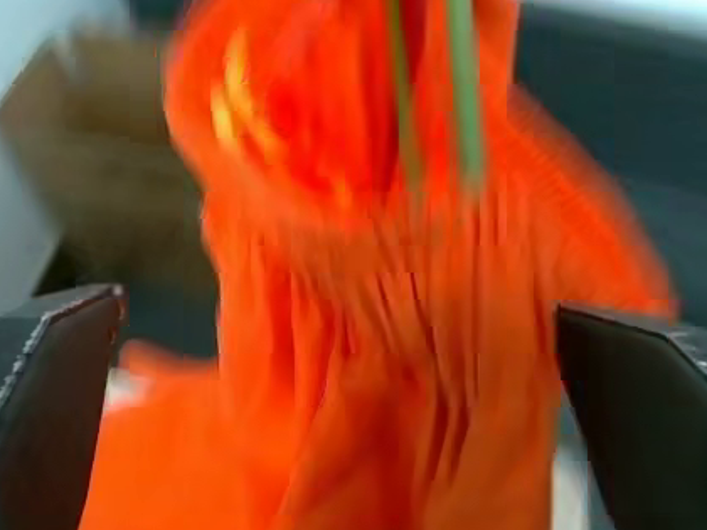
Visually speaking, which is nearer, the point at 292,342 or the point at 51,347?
the point at 51,347

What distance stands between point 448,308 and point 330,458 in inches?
1.18

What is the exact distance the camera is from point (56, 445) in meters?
0.072

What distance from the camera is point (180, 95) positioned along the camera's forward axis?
0.418 feet

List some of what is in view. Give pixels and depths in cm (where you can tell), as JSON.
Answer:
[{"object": "bunched shorts", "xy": [376, 357], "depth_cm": 10.2}, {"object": "thin green wire hanger", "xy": [458, 37]}]

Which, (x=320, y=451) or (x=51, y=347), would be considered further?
(x=320, y=451)

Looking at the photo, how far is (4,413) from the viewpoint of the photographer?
0.061m

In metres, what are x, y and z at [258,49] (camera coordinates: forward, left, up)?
(0.120, 0.017, 0.039)

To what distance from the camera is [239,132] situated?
0.390 ft

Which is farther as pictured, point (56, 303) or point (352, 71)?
point (352, 71)

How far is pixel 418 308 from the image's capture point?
0.099 metres

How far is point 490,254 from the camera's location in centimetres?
9.9

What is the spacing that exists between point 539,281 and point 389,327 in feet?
0.076

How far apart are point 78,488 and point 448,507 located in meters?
0.053

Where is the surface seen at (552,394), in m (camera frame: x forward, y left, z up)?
(0.101, -0.029, -0.019)

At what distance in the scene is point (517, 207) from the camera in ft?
0.331

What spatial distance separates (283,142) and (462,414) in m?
0.055

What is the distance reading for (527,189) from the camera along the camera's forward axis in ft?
0.336
